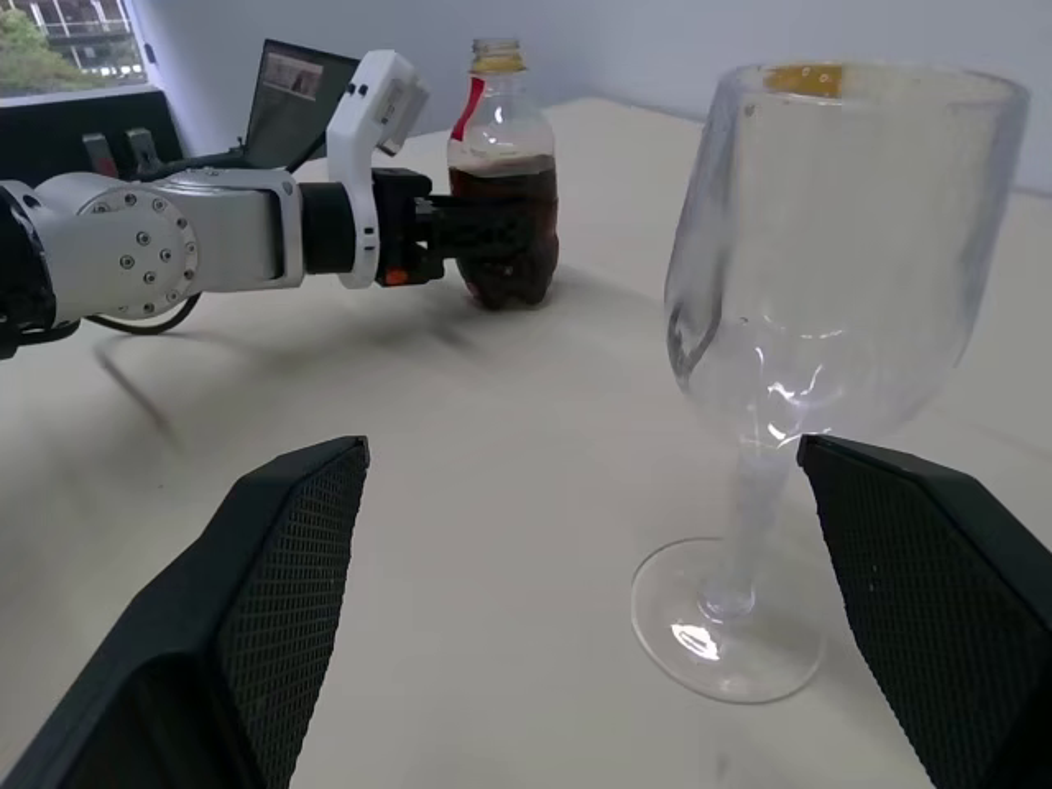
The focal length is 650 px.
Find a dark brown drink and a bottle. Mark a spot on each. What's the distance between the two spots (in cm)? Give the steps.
Dark brown drink: pixel (516, 278), depth ≈ 40.7 cm
Bottle: pixel (502, 140), depth ≈ 37.2 cm
Difference in the image plane ≈ 7.5 cm
Depth difference = 40.7 − 37.2 = 3.5 cm
Distance = √(difference in the image plane² + depth difference²) = √(7.5² + 3.5²) = 8.3 cm
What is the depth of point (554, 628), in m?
0.231
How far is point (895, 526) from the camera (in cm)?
7.9
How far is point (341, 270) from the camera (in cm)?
36.4
